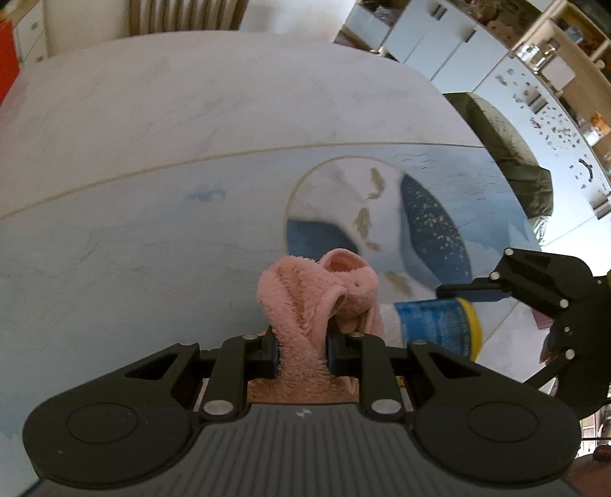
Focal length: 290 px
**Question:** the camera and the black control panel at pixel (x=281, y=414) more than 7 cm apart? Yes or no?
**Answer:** No black control panel visible.

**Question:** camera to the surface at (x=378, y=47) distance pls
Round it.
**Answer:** 207 cm.

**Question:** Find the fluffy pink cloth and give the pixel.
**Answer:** (x=313, y=302)

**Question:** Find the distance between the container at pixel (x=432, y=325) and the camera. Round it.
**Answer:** 16 cm.

